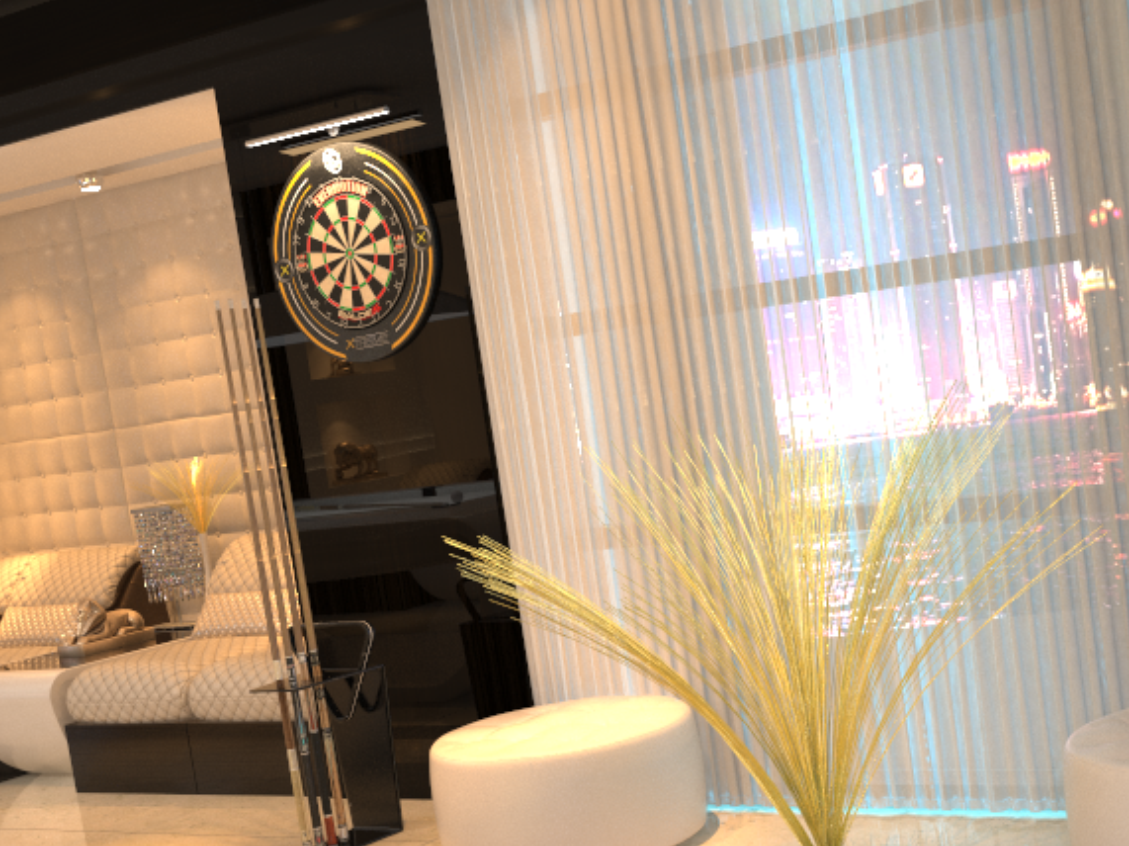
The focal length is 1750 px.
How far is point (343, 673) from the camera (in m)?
5.147
